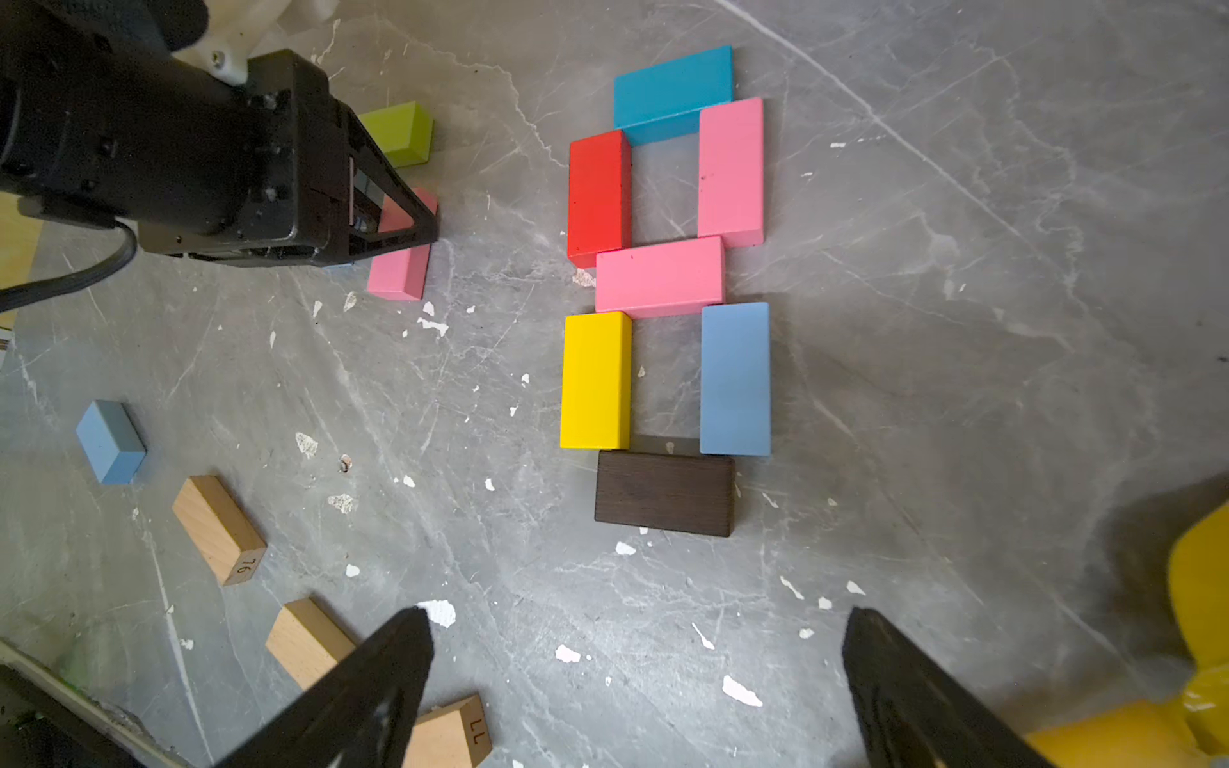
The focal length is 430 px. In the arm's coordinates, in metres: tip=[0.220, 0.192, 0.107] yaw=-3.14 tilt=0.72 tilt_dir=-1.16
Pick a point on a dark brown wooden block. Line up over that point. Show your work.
Dark brown wooden block: at (655, 491)
Going straight down, the gripper lands at: (705, 556)
Error right in the picture ≈ -0.018 m
Error up in the picture ≈ 0.026 m
Picture right, in the arm's axes = (cos(yaw), sin(yaw)) = (cos(-3.14), sin(-3.14)) = (-1.000, -0.002)
Picture up, in the arm's axes = (-sin(yaw), cos(yaw)) = (0.002, -1.000)
Move = error right × picture right + error up × picture up = -0.018 × (-1.000, -0.002) + 0.026 × (0.002, -1.000) = (0.018, -0.026) m
Target = tip + move = (0.220, 0.192) + (0.018, -0.026) = (0.238, 0.166) m
Distance to move = √(0.018² + (-0.026)²) = 0.032 m
Lined up before moving (within 0.02 m)? 0.032 ≥ 0.02, so no
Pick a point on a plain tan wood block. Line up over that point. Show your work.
Plain tan wood block: at (219, 529)
Going straight down, the gripper lands at: (705, 556)
Error right in the picture ≈ -0.293 m
Error up in the picture ≈ -0.001 m
Picture right, in the arm's axes = (cos(yaw), sin(yaw)) = (cos(-3.14), sin(-3.14)) = (-1.000, -0.002)
Picture up, in the arm's axes = (-sin(yaw), cos(yaw)) = (0.002, -1.000)
Move = error right × picture right + error up × picture up = -0.293 × (-1.000, -0.002) + (-0.001) × (0.002, -1.000) = (0.293, 0.002) m
Target = tip + move = (0.220, 0.192) + (0.293, 0.002) = (0.513, 0.194) m
Distance to move = √(0.293² + 0.002²) = 0.293 m
Lined up before moving (within 0.02 m)? 0.293 ≥ 0.02, so no
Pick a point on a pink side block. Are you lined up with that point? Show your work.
Pink side block: at (731, 123)
Going straight down, the gripper lands at: (705, 556)
Error right in the picture ≈ 0.019 m
Error up in the picture ≈ 0.179 m
Picture right, in the arm's axes = (cos(yaw), sin(yaw)) = (cos(-3.14), sin(-3.14)) = (-1.000, -0.002)
Picture up, in the arm's axes = (-sin(yaw), cos(yaw)) = (0.002, -1.000)
Move = error right × picture right + error up × picture up = 0.019 × (-1.000, -0.002) + 0.179 × (0.002, -1.000) = (-0.019, -0.179) m
Target = tip + move = (0.220, 0.192) + (-0.019, -0.179) = (0.201, 0.013) m
Distance to move = √((-0.019)² + (-0.179)²) = 0.180 m
Lined up (within 0.02 m)? 0.180 ≥ 0.02, so no
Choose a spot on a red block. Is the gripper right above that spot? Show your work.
Red block: at (599, 155)
Going straight down, the gripper lands at: (705, 556)
Error right in the picture ≈ -0.045 m
Error up in the picture ≈ 0.178 m
Picture right, in the arm's axes = (cos(yaw), sin(yaw)) = (cos(-3.14), sin(-3.14)) = (-1.000, -0.002)
Picture up, in the arm's axes = (-sin(yaw), cos(yaw)) = (0.002, -1.000)
Move = error right × picture right + error up × picture up = -0.045 × (-1.000, -0.002) + 0.178 × (0.002, -1.000) = (0.045, -0.178) m
Target = tip + move = (0.220, 0.192) + (0.045, -0.178) = (0.265, 0.014) m
Distance to move = √(0.045² + (-0.178)²) = 0.184 m
Lined up (within 0.02 m)? 0.184 ≥ 0.02, so no
